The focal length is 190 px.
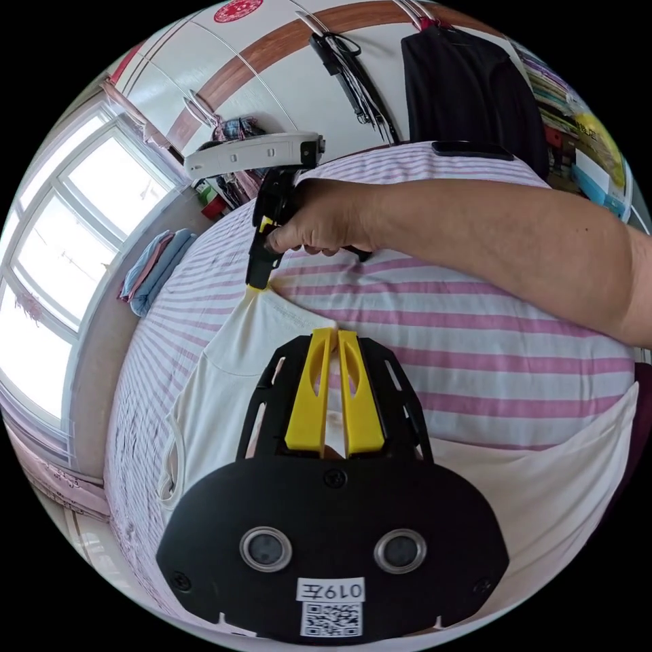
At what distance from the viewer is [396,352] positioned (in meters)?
0.16

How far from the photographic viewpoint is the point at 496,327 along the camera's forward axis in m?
0.12

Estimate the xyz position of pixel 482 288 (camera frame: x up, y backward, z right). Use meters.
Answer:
(0.038, -0.140, 0.141)

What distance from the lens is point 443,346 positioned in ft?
0.46

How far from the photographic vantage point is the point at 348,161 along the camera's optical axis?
1.249ft

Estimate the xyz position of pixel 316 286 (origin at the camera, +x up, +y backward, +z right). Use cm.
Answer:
(5.6, -23.5, -1.6)

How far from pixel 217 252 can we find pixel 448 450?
0.68 m

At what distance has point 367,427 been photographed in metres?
0.07

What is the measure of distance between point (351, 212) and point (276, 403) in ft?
0.47

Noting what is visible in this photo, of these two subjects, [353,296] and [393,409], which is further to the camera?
[353,296]

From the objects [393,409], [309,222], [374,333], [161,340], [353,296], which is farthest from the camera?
[161,340]

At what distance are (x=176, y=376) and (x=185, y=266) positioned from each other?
58.9 centimetres

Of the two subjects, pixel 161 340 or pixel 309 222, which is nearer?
pixel 309 222

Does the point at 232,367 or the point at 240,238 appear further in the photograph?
the point at 240,238

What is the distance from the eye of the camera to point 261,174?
0.84m

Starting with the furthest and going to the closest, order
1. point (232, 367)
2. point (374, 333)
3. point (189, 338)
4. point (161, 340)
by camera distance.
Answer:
point (161, 340)
point (189, 338)
point (232, 367)
point (374, 333)

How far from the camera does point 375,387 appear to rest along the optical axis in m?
0.08

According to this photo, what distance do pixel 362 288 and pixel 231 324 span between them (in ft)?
0.66

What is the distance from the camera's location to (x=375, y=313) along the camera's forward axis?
7.20 inches

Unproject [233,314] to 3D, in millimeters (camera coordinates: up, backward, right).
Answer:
(26, -271, -146)

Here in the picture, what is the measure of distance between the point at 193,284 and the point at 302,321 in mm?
518

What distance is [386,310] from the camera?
17.9 centimetres

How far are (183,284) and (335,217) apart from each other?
698 millimetres
